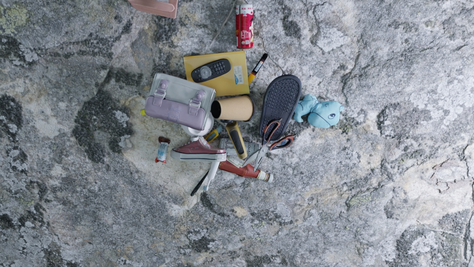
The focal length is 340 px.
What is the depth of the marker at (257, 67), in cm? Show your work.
Edges: (267, 53), (248, 82)
True size across the view ≈ 11.4 cm
Apparent size = √((267 − 248)² + (82 − 53)²) = 35 px
Depth = focal length × true size ÷ apparent size = 340 × 11.4 ÷ 35 = 110.7 cm
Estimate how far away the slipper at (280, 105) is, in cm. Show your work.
Edges: (291, 74), (261, 144)
True size across the view ≈ 25.5 cm
Apparent size = √((291 − 261)² + (144 − 74)²) = 76 px
Depth = focal length × true size ÷ apparent size = 340 × 25.5 ÷ 76 = 114.1 cm
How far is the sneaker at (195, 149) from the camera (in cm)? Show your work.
Edges: (170, 151), (226, 154)
True size across the view ≈ 19.0 cm
Apparent size = √((226 − 170)² + (154 − 151)²) = 56 px
Depth = focal length × true size ÷ apparent size = 340 × 19.0 ÷ 56 = 115.4 cm
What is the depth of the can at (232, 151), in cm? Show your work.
Edges: (219, 142), (259, 149)
True size across the view ≈ 14.6 cm
Apparent size = √((259 − 219)² + (149 − 142)²) = 41 px
Depth = focal length × true size ÷ apparent size = 340 × 14.6 ÷ 41 = 121.1 cm
